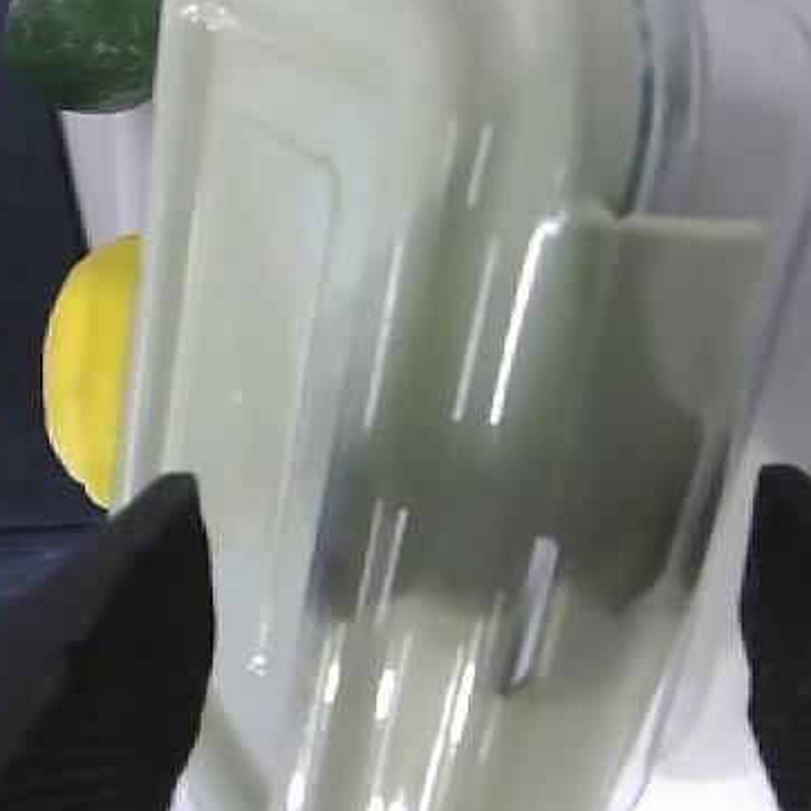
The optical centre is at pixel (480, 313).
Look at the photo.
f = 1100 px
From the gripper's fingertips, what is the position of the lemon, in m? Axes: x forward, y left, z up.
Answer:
(0.142, 0.092, 0.022)
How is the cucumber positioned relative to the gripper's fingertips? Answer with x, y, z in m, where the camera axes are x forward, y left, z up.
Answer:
(0.142, 0.093, 0.095)
